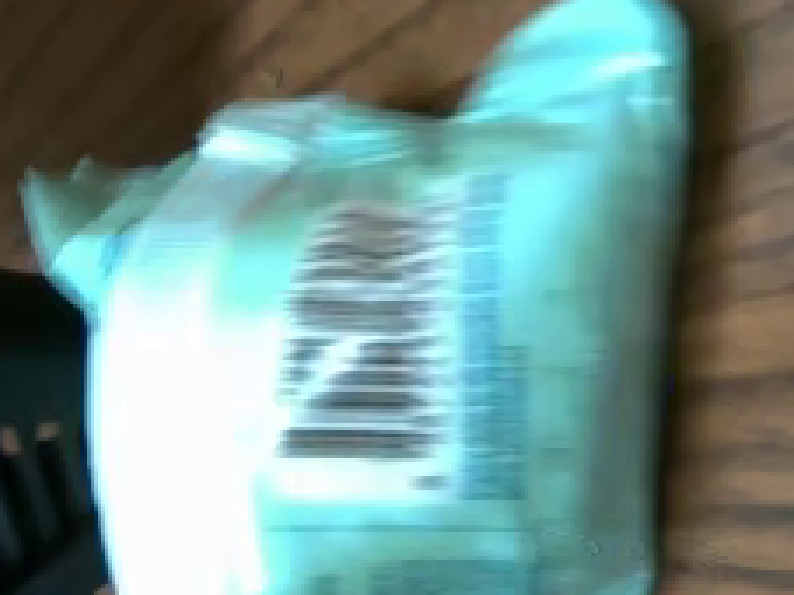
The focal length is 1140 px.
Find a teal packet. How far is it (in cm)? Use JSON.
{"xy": [369, 288], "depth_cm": 10.0}
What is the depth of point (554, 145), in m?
0.100
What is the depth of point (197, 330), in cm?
10.4
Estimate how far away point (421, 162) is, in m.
0.104
